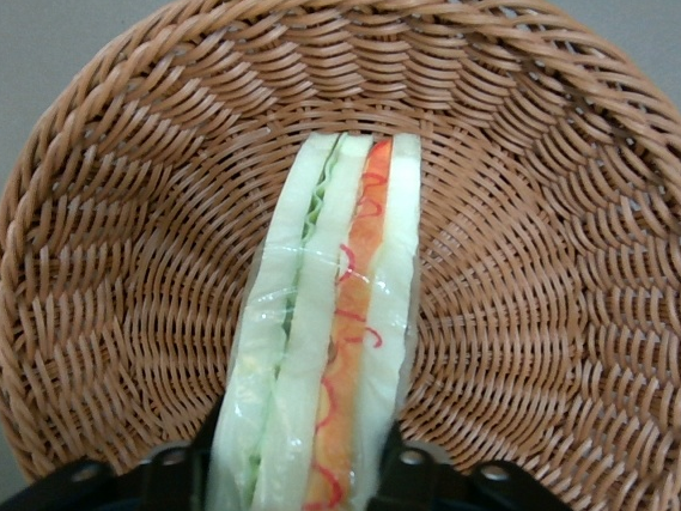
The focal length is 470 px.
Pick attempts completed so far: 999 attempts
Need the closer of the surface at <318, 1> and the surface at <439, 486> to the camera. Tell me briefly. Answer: Should be the surface at <439, 486>.
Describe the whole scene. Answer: A black gripper is at the bottom of the view, with a plastic-wrapped sandwich between its fingers. The sandwich has pale bread with green and orange layers and red squiggles. Behind it is a round brown woven basket on a grey surface.
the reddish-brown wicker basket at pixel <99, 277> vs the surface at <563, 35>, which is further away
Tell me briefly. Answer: Probably the reddish-brown wicker basket at pixel <99, 277>.
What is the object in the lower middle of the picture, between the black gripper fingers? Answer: It is a sandwich in clear plastic wrapping.
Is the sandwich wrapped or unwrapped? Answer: Wrapped in clear plastic
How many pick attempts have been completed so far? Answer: 999 attempts
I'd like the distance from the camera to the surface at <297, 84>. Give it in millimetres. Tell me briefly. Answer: 194 mm from the camera.
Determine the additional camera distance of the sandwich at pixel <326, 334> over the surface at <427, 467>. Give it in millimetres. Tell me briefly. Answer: Approximately 24 mm.
